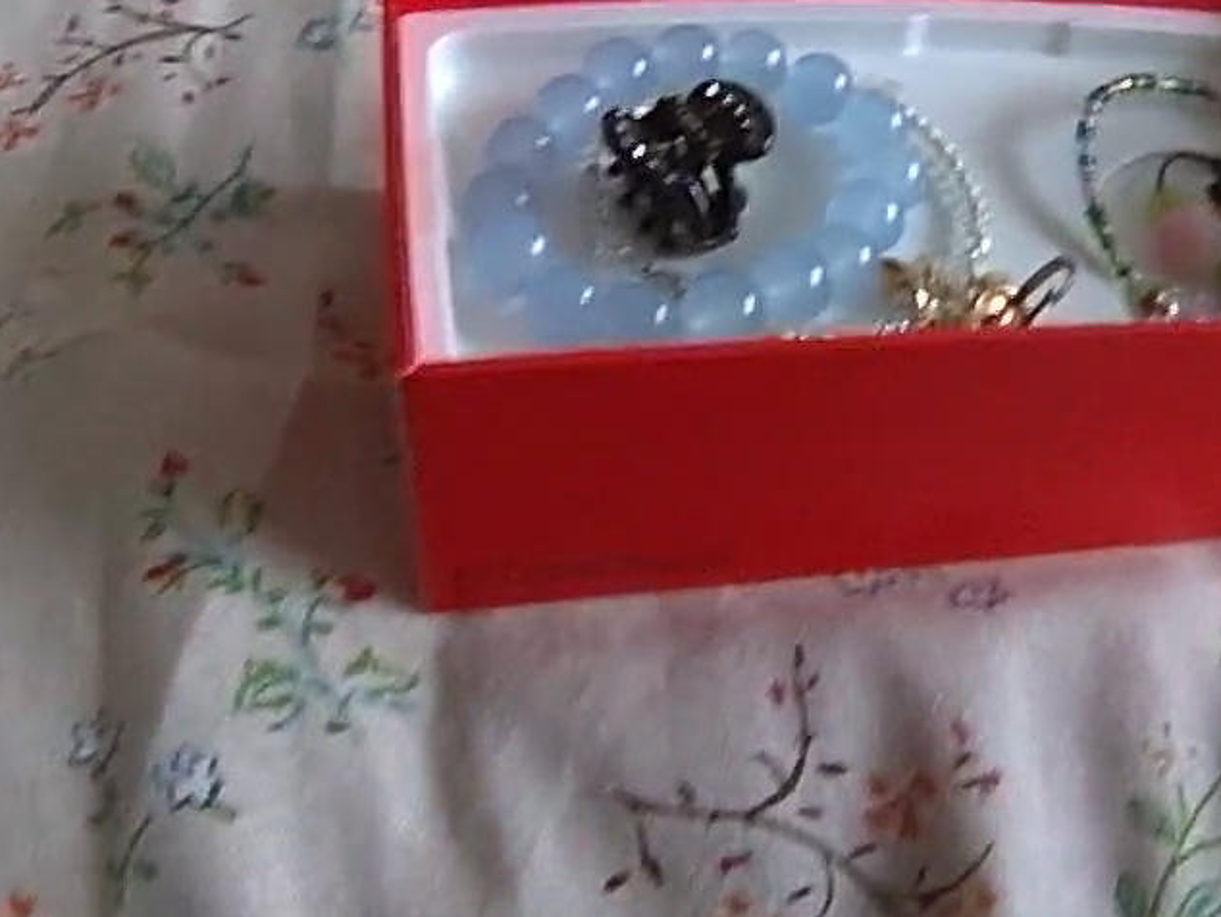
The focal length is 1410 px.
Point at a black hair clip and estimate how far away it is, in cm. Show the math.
Position in the image: (678, 155)
Opposite edges: (674, 93), (721, 246)
Size in pixels = sqrt((721 - 674)**2 + (246 - 93)**2) = 160 px
Real size ~ 2.4 cm
Distance = focal length * real size / size in pixels = 1410 * 2.4 / 160 = 21.1 cm
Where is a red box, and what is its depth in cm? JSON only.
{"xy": [561, 476], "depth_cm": 19.0}
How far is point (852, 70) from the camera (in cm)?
23.3
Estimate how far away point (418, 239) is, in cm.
19.7
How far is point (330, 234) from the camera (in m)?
0.252
